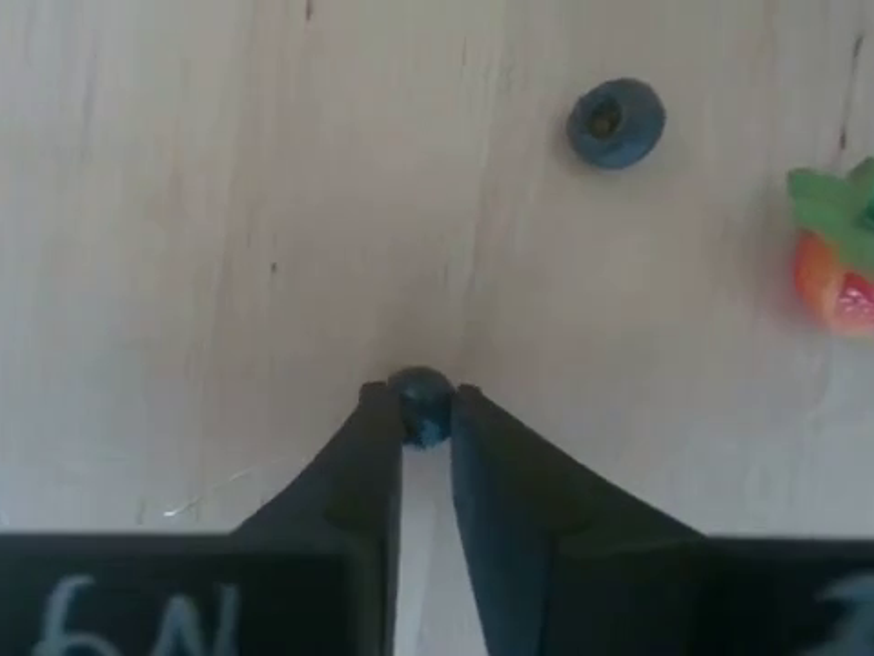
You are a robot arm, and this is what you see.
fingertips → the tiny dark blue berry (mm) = 7
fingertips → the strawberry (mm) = 76
